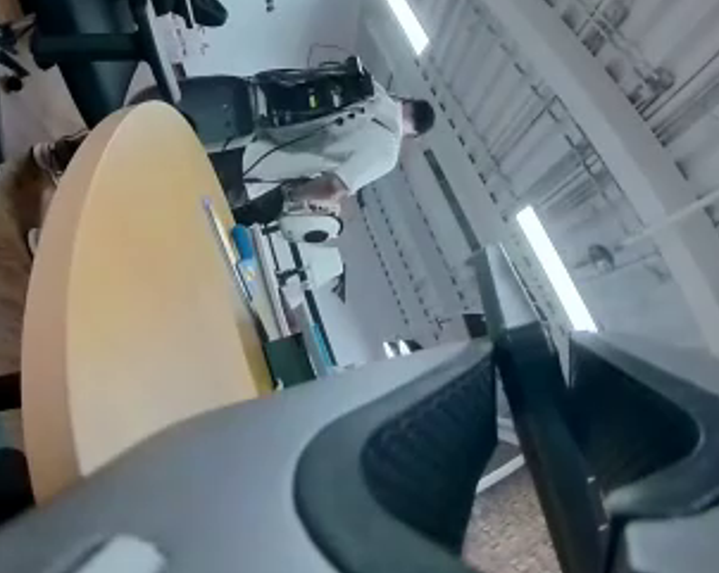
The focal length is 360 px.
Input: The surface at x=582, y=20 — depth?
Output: Maybe 169cm.
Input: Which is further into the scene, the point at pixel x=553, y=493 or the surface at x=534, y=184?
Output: The surface at x=534, y=184, I'd say.
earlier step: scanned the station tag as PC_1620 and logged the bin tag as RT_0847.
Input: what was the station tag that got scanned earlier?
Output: the station tag was PC_1620.
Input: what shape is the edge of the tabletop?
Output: the tabletop has a smooth, rounded edge.
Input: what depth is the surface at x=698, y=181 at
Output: About 151cm from the camera.
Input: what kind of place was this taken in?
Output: it looks like an indoor lab or workshop with an exposed ceiling and long strip lights.
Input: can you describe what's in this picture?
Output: it's a tilted view past a dark gripper of a light wood table, with a person in a white top wearing a bulky black pack standing behind it in a bright room.
